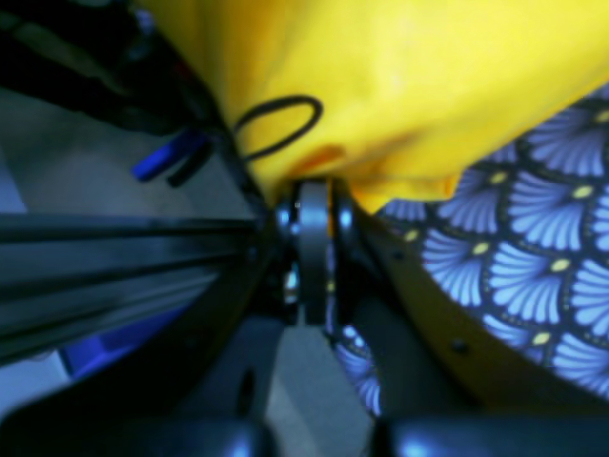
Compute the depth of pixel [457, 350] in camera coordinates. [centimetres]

5.6 centimetres from the camera.

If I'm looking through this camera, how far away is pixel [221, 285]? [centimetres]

Its depth is about 7.6 centimetres.

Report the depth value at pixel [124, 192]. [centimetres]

Close to 114.7 centimetres.

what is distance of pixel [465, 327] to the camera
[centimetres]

About 6.2 centimetres.

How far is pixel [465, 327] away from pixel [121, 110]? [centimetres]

The distance is about 115.0 centimetres.

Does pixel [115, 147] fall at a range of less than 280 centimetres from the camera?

yep

